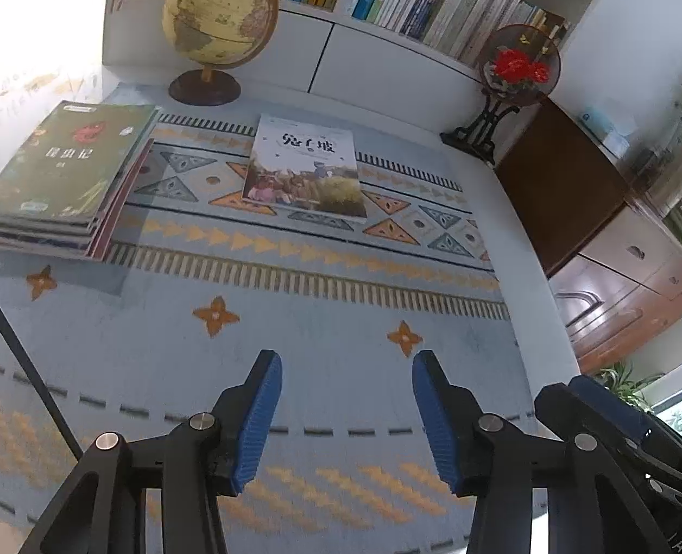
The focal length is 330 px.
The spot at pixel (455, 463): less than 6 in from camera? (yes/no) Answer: yes
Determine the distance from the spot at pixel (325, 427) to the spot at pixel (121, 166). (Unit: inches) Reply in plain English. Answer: The straight-line distance between the spot at pixel (325, 427) and the spot at pixel (121, 166) is 13.0 in.
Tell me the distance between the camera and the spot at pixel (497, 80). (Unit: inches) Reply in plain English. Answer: The camera sees the spot at pixel (497, 80) at a depth of 22.8 in.
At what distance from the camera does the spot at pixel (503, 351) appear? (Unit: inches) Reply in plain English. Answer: Along the camera's viewing axis, the spot at pixel (503, 351) is 15.6 in out.
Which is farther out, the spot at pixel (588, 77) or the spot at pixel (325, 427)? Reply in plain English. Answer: Of the spot at pixel (588, 77) and the spot at pixel (325, 427), the camera is farther from the spot at pixel (588, 77).
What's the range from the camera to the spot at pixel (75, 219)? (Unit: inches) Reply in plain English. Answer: The spot at pixel (75, 219) lies at roughly 9.2 in from the camera.
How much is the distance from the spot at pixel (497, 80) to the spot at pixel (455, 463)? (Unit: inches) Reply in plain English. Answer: The real-world distance between the spot at pixel (497, 80) and the spot at pixel (455, 463) is approximately 30.0 in.
